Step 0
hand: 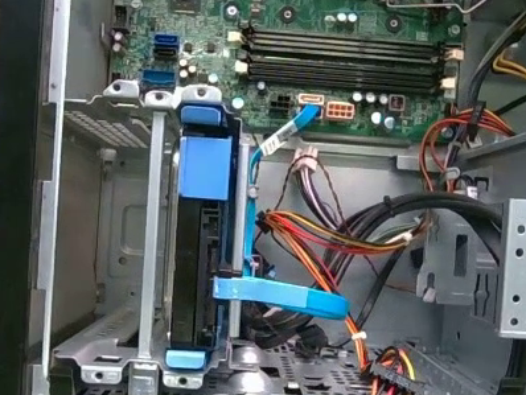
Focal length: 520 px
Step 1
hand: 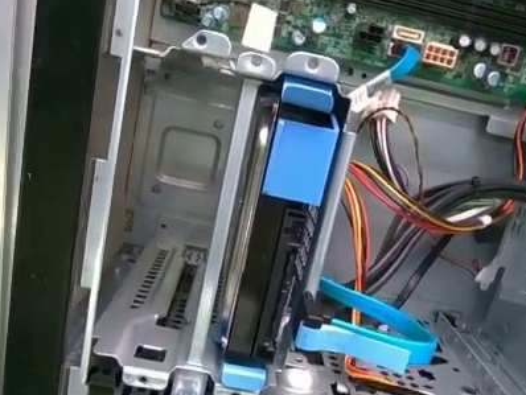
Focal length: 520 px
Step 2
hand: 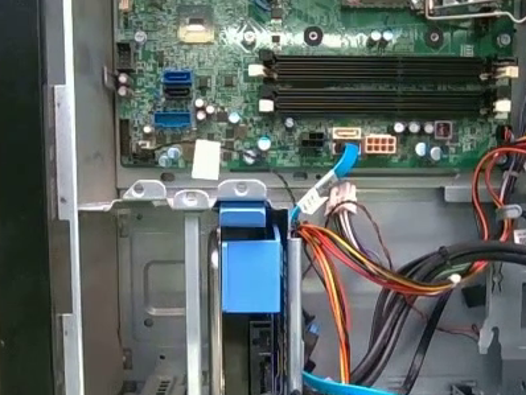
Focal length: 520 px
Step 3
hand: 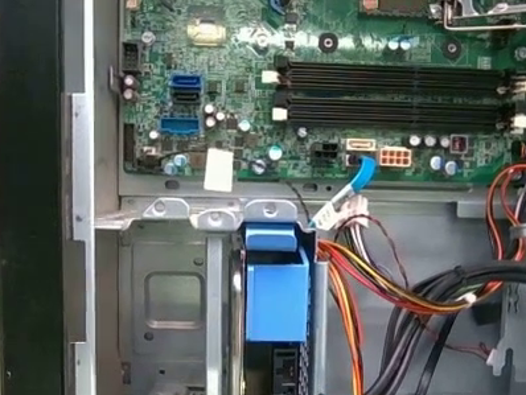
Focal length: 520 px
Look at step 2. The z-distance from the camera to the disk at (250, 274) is 18.9 centimeters.
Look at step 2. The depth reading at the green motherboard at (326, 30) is 33.3 centimeters.
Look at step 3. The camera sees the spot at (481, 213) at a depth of 33.2 centimeters.
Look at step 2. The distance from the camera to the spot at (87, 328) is 26.4 centimeters.
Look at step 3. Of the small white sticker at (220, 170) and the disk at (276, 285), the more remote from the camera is the small white sticker.
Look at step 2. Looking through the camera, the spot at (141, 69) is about 32.9 centimeters away.
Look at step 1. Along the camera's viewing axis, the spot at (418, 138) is 33.5 centimeters out.
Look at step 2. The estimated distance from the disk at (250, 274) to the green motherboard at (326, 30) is 20.0 centimeters.
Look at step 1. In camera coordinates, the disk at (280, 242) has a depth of 19.1 centimeters.
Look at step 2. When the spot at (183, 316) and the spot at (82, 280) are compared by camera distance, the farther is the spot at (183, 316).
